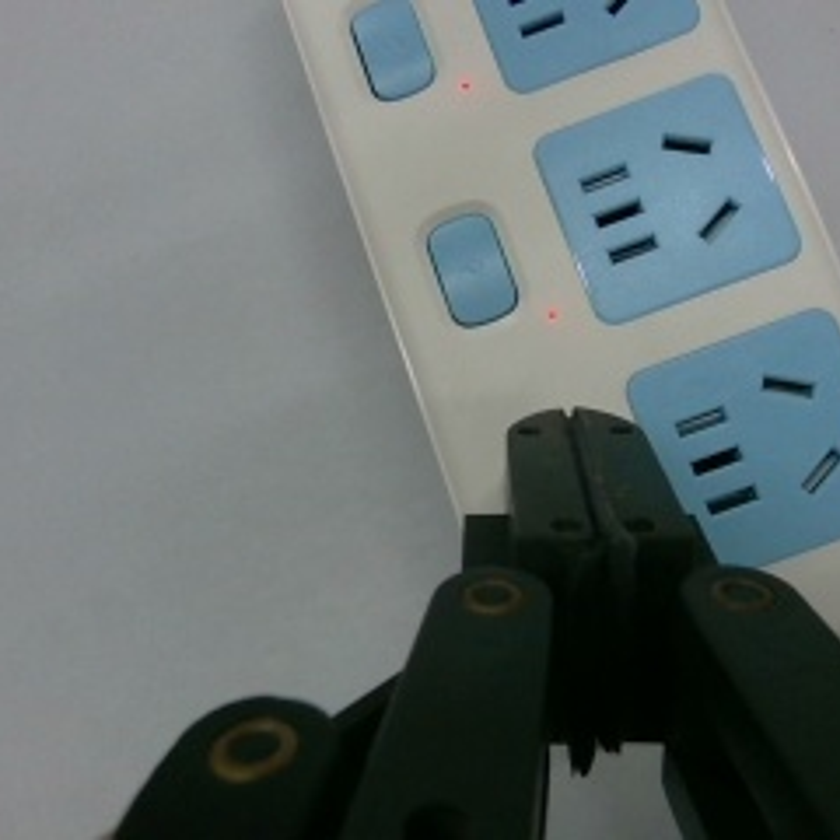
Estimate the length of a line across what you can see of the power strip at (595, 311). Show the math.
Actual size ≈ 6.9 cm
Opposite edges: (413, 376), (823, 231)
Size in the image = √((823 − 413)² + (376 − 231)²) = 435 px
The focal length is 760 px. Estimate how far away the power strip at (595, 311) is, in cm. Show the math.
Depth = focal length × actual size / size in the image = 760 × 6.9 / 435 = 12.1 cm
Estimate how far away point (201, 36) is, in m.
0.165
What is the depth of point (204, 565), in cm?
15.1
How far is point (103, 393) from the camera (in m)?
0.157
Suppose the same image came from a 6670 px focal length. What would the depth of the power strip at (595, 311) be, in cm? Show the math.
Depth = focal length × actual size / size in the image = 6670 × 6.9 / 435 = 105.8 cm
